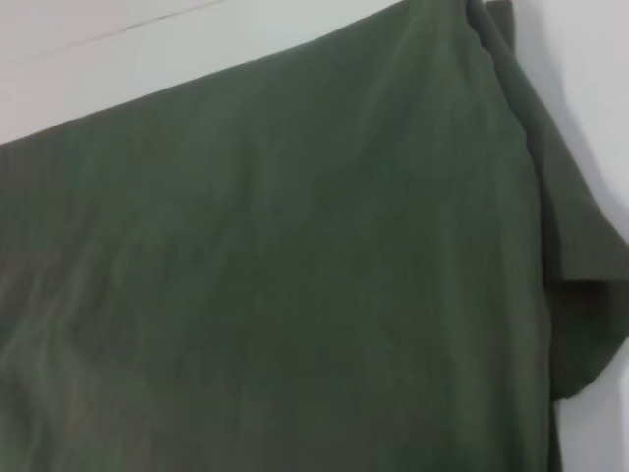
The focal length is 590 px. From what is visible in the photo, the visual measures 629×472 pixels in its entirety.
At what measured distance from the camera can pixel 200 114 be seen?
33.6 cm

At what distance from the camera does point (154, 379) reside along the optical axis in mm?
284

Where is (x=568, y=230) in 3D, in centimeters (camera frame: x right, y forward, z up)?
(9.1, 21.9, 0.3)

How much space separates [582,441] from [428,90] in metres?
0.15

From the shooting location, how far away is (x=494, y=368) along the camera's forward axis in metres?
0.21

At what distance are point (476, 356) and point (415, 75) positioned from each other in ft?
0.43

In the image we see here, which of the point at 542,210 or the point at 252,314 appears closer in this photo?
the point at 542,210

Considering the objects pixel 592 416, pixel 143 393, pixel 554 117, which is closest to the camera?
pixel 592 416

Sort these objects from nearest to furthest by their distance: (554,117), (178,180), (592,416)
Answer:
(592,416) → (554,117) → (178,180)

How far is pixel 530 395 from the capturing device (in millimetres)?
208

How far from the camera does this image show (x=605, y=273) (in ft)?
0.69

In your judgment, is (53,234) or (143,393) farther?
(53,234)

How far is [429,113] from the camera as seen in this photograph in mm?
262

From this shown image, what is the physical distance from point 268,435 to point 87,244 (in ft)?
0.54

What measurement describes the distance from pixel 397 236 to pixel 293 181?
0.07 metres

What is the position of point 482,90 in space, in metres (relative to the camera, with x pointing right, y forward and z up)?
(0.068, 0.251, 0.062)

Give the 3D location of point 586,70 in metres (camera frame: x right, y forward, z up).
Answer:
(0.107, 0.242, 0.068)

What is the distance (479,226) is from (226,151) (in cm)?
14.6

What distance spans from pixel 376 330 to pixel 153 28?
26.1cm

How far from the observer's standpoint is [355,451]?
22.6cm

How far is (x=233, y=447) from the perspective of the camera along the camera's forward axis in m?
0.25

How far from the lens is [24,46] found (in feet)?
1.49

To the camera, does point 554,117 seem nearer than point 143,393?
Yes
